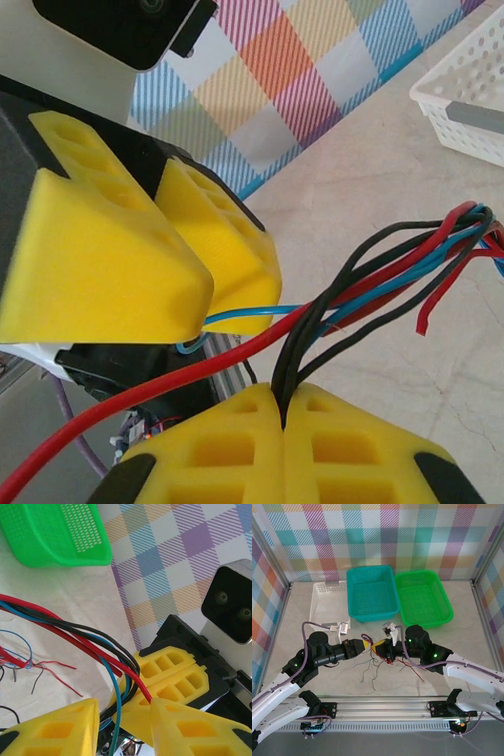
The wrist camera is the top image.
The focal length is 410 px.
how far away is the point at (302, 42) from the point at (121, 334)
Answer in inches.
25 in
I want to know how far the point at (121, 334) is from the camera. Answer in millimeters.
81 mm
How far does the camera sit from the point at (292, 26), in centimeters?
60 cm
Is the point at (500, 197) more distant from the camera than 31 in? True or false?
false
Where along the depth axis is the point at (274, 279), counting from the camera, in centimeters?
11 cm
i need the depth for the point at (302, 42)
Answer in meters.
0.61 m
